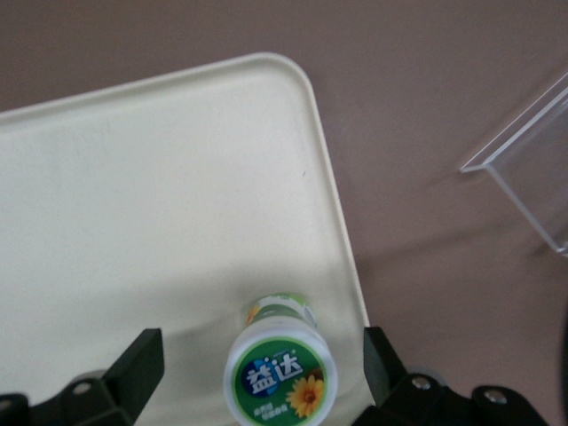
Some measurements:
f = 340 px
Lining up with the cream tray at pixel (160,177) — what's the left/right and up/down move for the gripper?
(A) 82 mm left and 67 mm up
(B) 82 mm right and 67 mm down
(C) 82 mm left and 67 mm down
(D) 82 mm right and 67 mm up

(A) 82 mm left and 67 mm up

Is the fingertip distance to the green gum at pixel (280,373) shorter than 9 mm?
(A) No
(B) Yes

(A) No

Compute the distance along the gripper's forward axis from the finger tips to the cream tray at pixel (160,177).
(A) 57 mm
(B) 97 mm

(B) 97 mm

